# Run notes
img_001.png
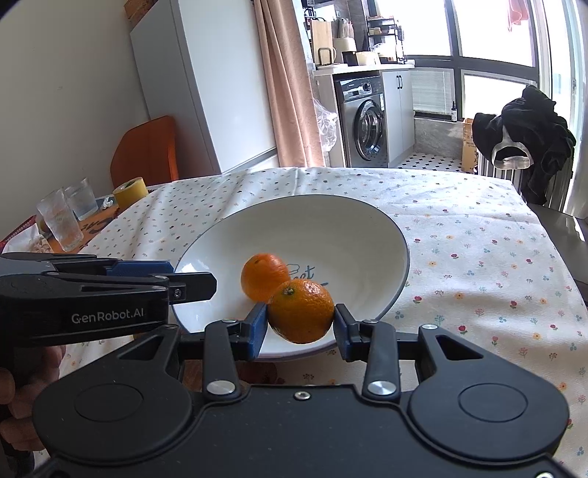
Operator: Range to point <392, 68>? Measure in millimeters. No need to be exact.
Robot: Approx. 1807 millimetres.
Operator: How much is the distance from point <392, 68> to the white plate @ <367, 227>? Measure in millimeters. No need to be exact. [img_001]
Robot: Approx. 2187 millimetres.
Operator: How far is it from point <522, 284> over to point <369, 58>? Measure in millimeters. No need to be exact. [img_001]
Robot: Approx. 2008 millimetres.
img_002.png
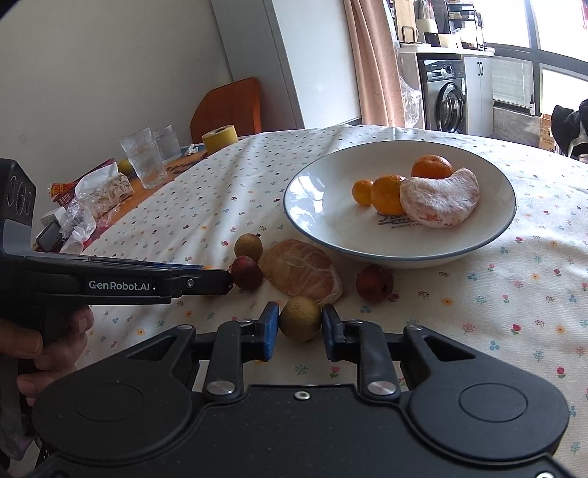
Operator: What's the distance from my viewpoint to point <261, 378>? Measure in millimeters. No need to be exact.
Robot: Approx. 147 millimetres.
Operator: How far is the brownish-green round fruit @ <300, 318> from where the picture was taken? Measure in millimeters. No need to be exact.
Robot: Approx. 129 millimetres.
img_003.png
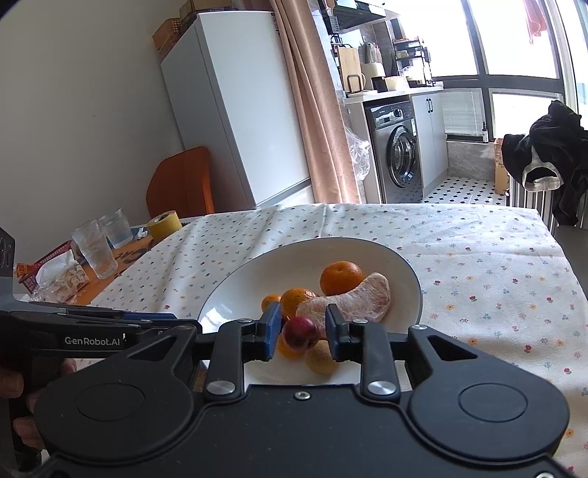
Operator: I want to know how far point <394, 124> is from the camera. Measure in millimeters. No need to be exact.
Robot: Approx. 1644 millimetres.
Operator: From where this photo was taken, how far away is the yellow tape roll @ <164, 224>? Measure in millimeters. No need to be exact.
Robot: Approx. 574 millimetres.
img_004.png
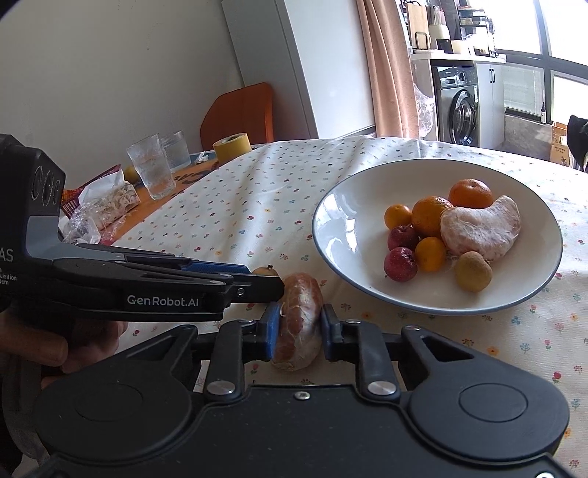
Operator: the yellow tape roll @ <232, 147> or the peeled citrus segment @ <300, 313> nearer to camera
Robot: The peeled citrus segment.
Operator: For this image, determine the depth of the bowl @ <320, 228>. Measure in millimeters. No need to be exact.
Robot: Approx. 211 millimetres.
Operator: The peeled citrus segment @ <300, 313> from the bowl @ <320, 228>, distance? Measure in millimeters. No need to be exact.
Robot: Approx. 95 millimetres.
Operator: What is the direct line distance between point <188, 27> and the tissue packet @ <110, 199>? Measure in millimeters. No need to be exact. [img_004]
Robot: Approx. 1116 millimetres.
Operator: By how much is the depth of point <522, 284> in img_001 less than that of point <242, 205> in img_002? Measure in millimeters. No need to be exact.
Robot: 141 millimetres.
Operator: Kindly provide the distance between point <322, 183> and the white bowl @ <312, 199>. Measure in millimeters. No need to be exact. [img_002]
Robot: Approx. 29 millimetres.
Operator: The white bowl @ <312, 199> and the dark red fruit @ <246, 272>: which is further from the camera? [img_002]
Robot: The white bowl.
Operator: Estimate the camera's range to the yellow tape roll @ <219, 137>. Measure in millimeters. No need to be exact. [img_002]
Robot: Approx. 563 millimetres.
